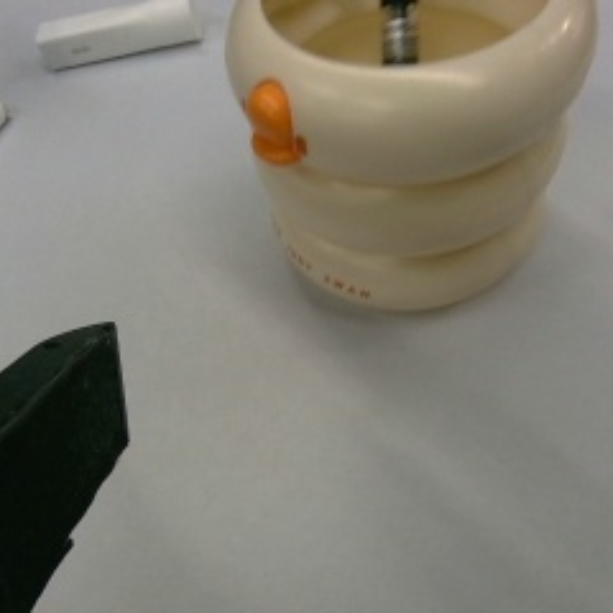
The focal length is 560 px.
Please report the distance between the lens and the orange beak-like knob. Answer in mm. -> 144 mm
how long the orange beak-like knob in real life
Answer in mm. -> 21 mm
